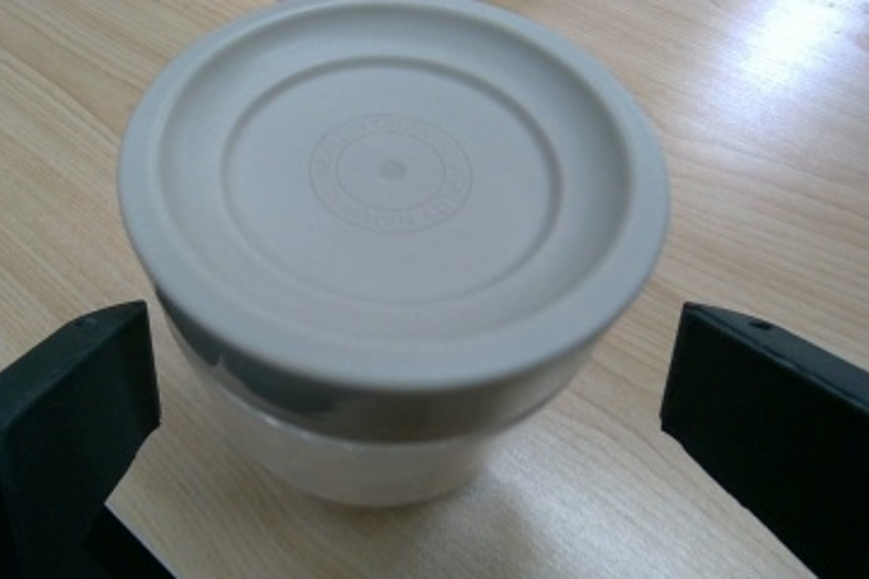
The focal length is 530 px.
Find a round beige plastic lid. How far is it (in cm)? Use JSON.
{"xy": [394, 182], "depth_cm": 8.4}
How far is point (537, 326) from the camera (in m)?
0.063
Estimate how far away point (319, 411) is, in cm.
6.6
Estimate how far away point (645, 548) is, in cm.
12.8
